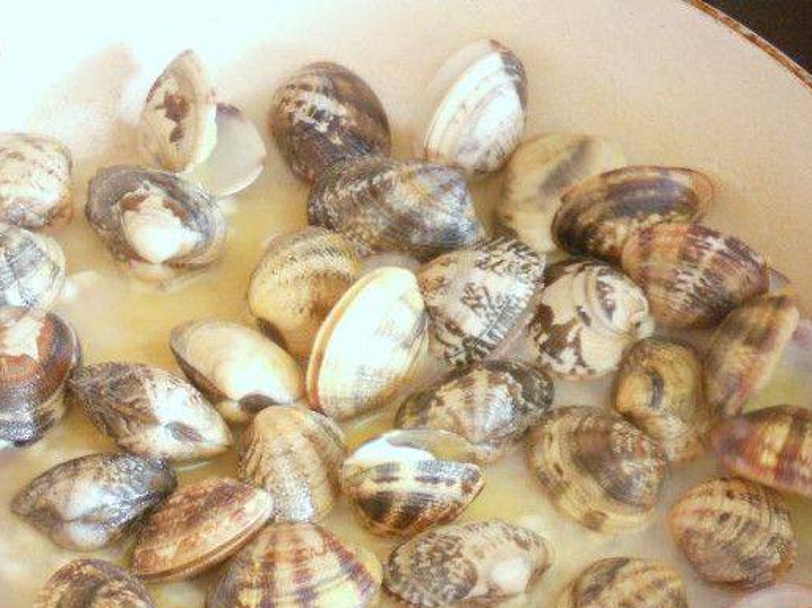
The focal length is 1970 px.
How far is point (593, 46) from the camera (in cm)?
47.1
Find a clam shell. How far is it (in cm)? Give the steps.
Position in the image: (469, 569)
Endpoints: (385, 580), (551, 559)
Apparent size = sqrt((551 - 385)^2 + (580 - 559)^2) = 167 px
Real size ≈ 3.4 cm
Depth = focal length * real size / apparent size = 1970 * 3.4 / 167 = 40.1 cm
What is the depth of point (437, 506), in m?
0.409
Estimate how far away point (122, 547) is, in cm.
41.6
